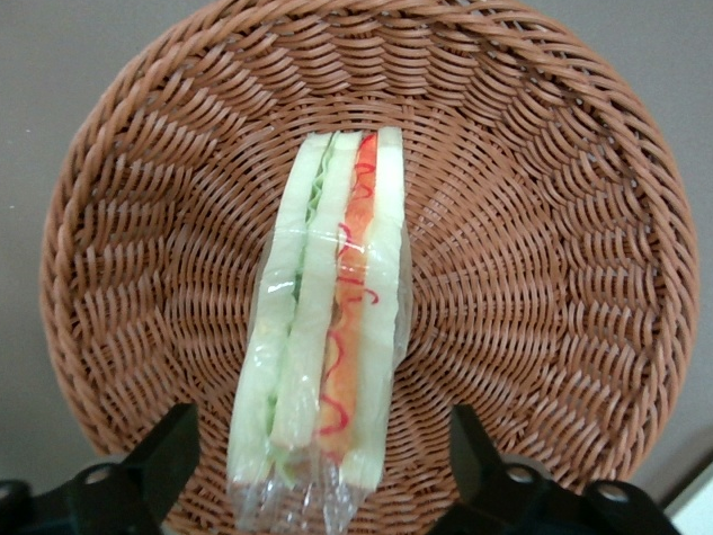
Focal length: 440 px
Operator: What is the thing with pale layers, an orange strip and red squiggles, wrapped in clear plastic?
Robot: It looks like a packaged sandwich with a sausage-like filling, possibly a toy one.
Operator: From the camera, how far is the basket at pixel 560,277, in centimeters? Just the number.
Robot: 23.0
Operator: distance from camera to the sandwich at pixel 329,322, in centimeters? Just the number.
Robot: 14.2
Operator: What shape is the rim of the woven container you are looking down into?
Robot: Its rim is round, roughly a circle.
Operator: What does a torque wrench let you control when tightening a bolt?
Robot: How much torque is applied
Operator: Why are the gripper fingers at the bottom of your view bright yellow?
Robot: They aren't yellow; the gripper fingers at the bottom of the view are black.
